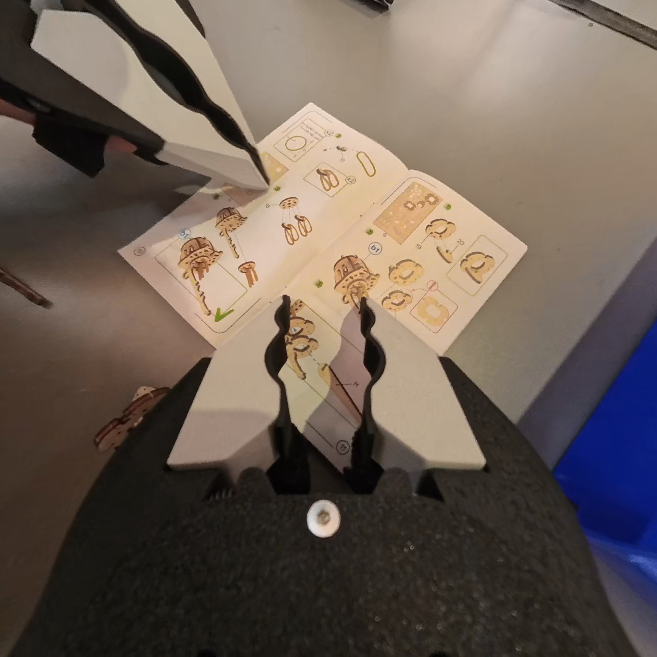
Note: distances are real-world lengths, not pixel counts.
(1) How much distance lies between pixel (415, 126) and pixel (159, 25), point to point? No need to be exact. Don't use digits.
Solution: Fifteen centimetres.
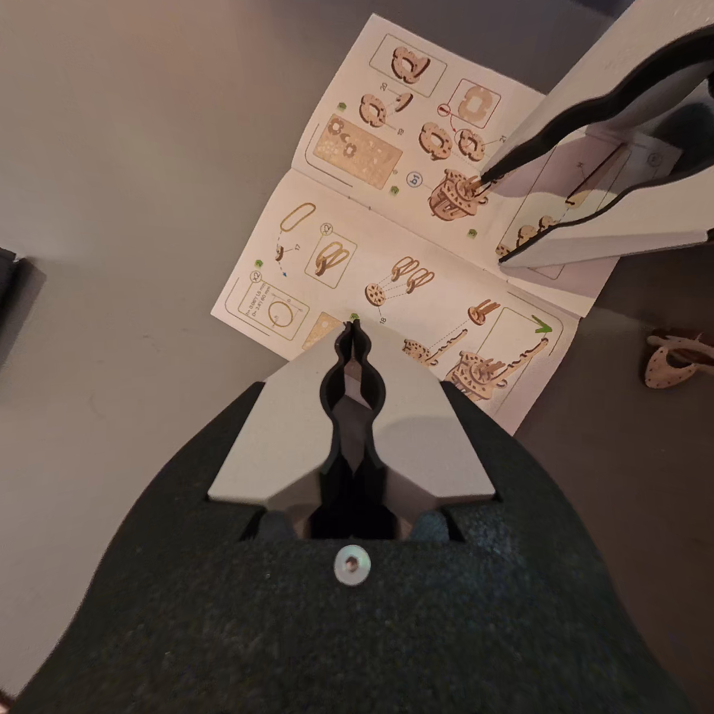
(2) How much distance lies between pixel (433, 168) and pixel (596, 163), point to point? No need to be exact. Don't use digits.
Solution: Eight centimetres.
